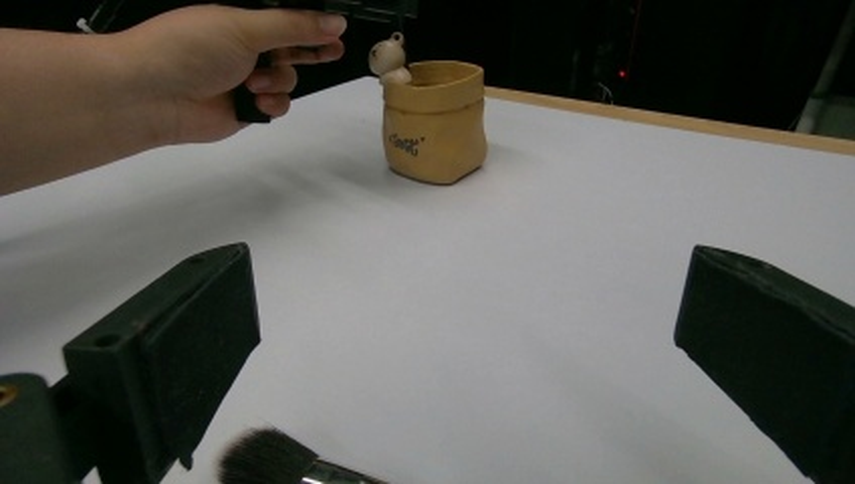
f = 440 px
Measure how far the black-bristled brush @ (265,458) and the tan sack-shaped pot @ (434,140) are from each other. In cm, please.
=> 23.2 cm
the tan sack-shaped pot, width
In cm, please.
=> 7.6 cm
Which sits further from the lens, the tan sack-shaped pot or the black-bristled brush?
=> The tan sack-shaped pot
